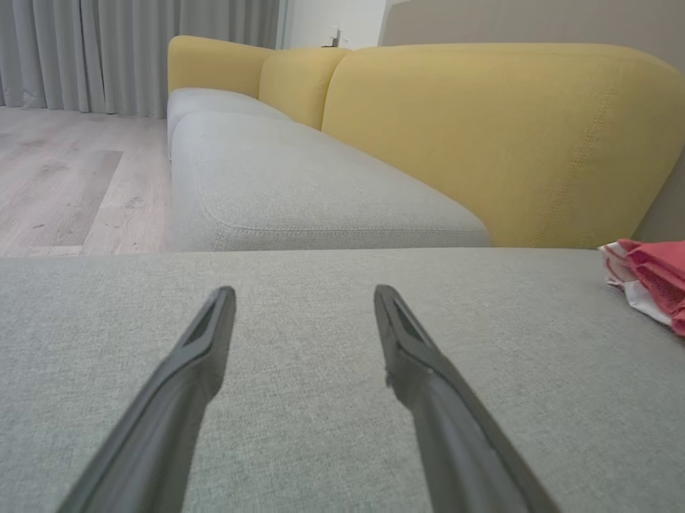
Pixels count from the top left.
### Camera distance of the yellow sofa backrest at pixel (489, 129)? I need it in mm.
It's about 755 mm away.

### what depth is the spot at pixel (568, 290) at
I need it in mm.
It's about 361 mm away.

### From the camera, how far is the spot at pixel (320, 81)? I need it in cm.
The depth is 150.0 cm.

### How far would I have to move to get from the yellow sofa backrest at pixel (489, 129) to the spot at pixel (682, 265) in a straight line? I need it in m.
Straight line: 0.501 m.

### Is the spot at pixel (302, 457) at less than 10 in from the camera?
yes

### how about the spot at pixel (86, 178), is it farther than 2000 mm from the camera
no

